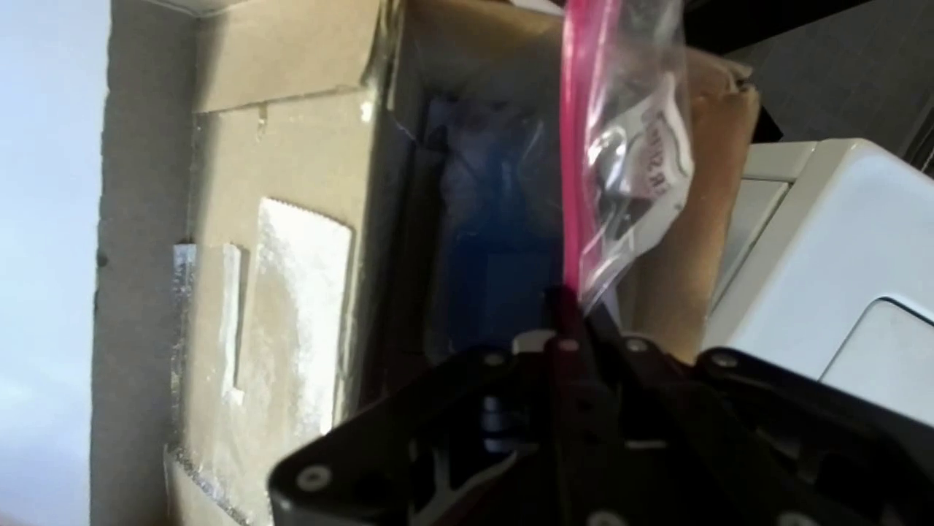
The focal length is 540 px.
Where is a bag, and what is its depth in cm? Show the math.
Location: (635, 161)
Endpoints: (560, 157), (691, 153)
Span in pixels = sqrt((691 - 560)^2 + (157 - 153)^2) = 131 px
Real span: about 3.5 cm
Depth = focal length * real span / span in pixels = 540 * 3.5 / 131 = 14.4 cm
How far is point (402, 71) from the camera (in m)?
0.158
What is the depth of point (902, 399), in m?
0.408
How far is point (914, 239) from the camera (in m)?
0.382
